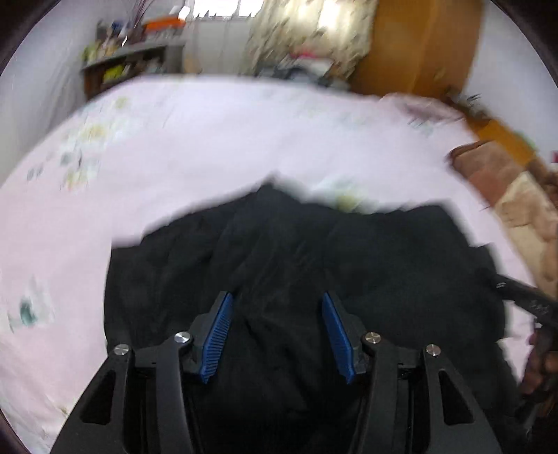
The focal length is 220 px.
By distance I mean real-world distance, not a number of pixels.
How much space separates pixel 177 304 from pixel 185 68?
1759 mm

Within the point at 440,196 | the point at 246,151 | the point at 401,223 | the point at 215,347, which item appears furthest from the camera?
the point at 440,196

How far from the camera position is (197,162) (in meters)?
0.289

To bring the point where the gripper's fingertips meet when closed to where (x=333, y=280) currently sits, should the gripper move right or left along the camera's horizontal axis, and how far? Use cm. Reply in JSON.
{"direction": "right", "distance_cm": 4.1}

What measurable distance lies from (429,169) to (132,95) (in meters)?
0.961

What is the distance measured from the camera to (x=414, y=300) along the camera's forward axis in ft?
0.432

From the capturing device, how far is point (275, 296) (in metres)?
0.131

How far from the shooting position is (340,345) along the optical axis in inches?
3.17

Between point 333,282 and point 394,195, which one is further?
point 394,195

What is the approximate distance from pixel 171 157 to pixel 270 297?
0.900 ft

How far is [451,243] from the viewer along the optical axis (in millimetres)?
177

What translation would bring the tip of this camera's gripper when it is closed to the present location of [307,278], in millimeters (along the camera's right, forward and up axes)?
(22, 11, 9)

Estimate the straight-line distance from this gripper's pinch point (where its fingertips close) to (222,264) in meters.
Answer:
0.043

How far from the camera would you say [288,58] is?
114.8cm

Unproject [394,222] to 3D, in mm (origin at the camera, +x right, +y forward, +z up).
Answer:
(117, 187, 17)

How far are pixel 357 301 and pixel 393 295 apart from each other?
3.1 cm

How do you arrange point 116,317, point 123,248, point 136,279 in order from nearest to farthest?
point 116,317 → point 136,279 → point 123,248

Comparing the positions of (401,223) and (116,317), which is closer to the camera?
(116,317)

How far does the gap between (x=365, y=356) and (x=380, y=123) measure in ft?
2.885

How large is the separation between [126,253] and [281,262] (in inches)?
5.02

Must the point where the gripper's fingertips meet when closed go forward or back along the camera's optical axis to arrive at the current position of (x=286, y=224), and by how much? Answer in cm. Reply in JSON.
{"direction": "forward", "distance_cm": 3.8}

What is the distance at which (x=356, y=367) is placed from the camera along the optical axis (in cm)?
6.3

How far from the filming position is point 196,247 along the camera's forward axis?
0.503 ft

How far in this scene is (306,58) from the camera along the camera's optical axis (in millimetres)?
1105

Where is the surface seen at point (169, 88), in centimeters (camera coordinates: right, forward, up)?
(-38.3, 56.5, 55.1)

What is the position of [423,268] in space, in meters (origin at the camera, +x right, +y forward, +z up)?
(0.130, 0.154, -0.025)
